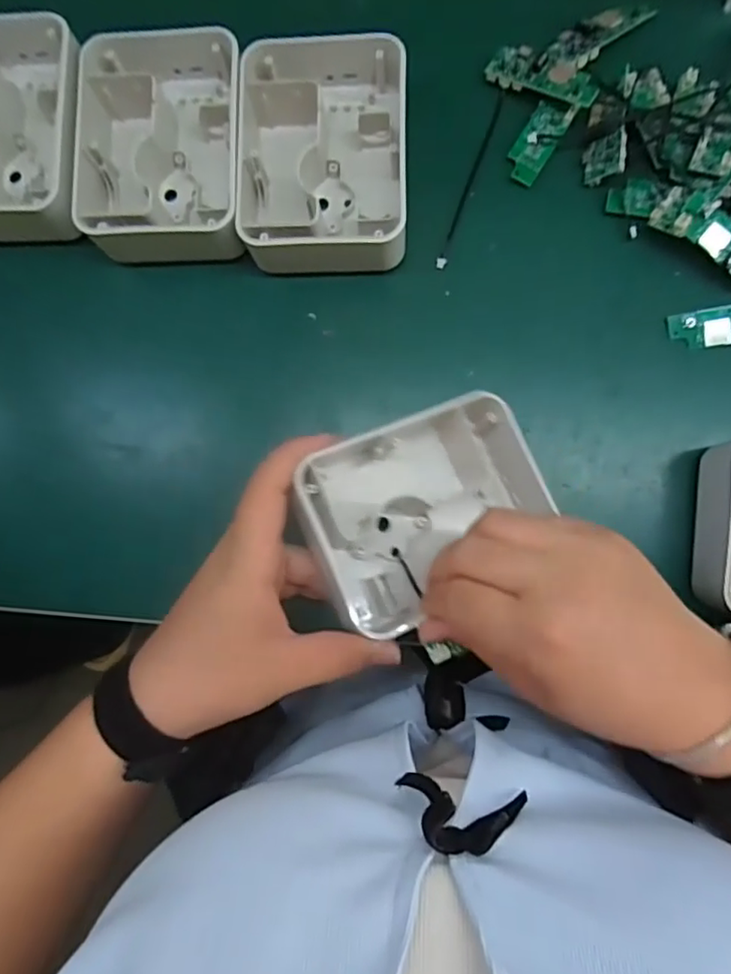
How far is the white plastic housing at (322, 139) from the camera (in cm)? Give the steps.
Edge pixels: (320, 36), (320, 274)
True size ≈ 14.7 cm
Apparent size = 274 - 36 = 238 px
Focal length ≈ 600 px
Depth = focal length * true size / apparent size = 600 * 14.7 / 238 = 37.1 cm
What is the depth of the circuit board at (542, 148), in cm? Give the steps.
Edge pixels: (561, 104), (513, 181)
True size ≈ 5.7 cm
Apparent size = sqrt((561 - 513)^2 + (181 - 104)^2) = 91 px
Depth = focal length * true size / apparent size = 600 * 5.7 / 91 = 37.6 cm
